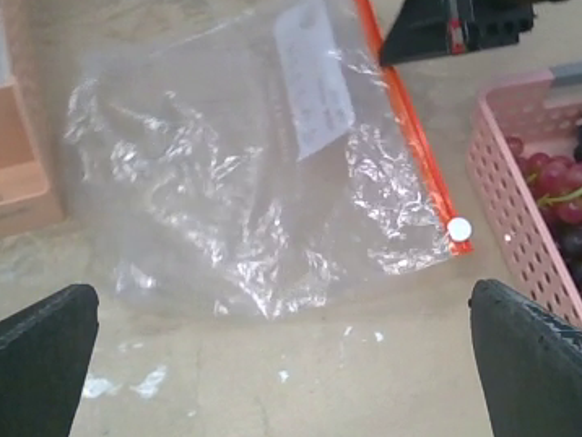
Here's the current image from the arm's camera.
The distance from the camera to the point at (340, 156) is 50 centimeters.
The camera is separated from the point at (345, 176) by 50 centimeters.
From the viewpoint of this photo, the point at (251, 138) is 52 centimeters away.
The estimated depth of the point at (376, 85) from the camera is 49 centimeters.
The distance from the camera to the point at (467, 200) comes out to 50 centimeters.
The camera sees the point at (293, 72) at a depth of 54 centimeters.
The point at (18, 155) has a depth from the camera of 49 centimeters.
